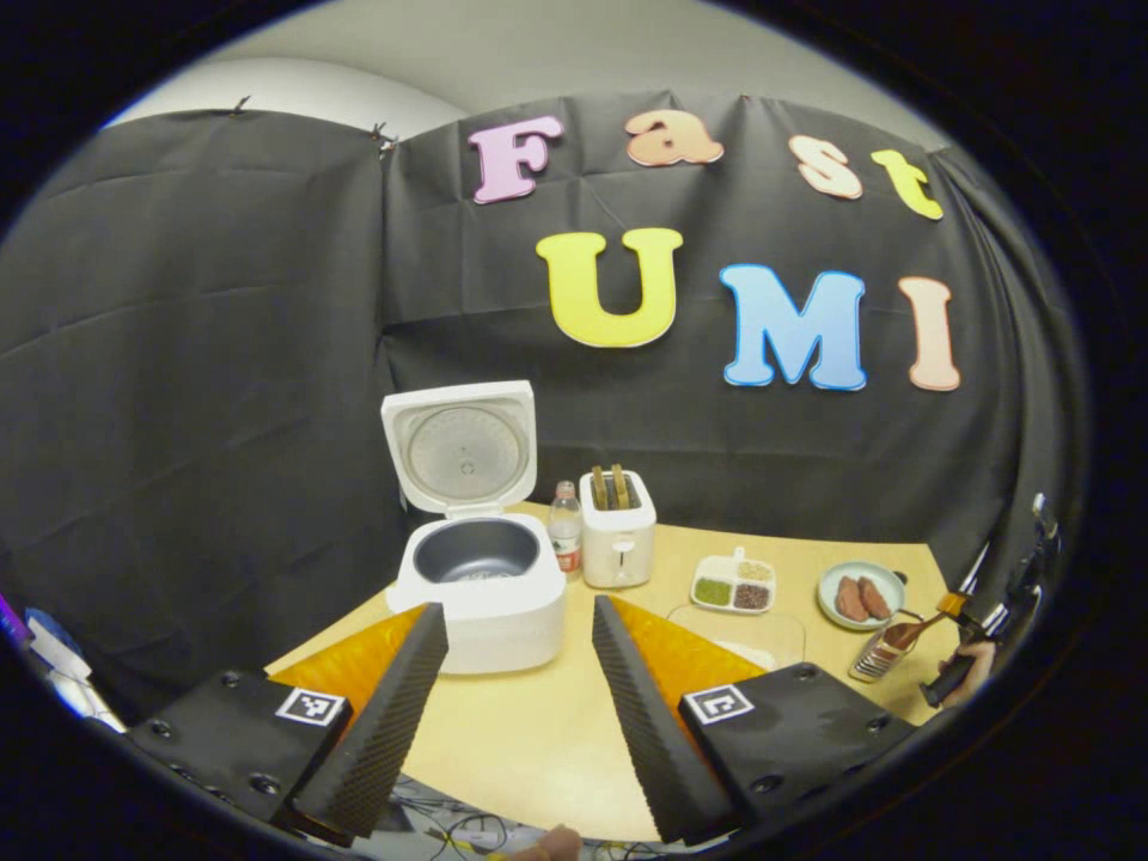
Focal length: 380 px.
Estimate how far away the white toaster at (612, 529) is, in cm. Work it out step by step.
Real size ≈ 12.9 cm
Opposite edges: (582, 531), (653, 527)
Size in pixels = sqrt((653 - 582)^2 + (531 - 527)^2) = 71 px
Distance from the camera = focal length * real size / size in pixels = 380 * 12.9 / 71 = 69.0 cm
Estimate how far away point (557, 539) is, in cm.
70.4
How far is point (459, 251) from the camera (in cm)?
100.2
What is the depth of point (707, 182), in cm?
63.3
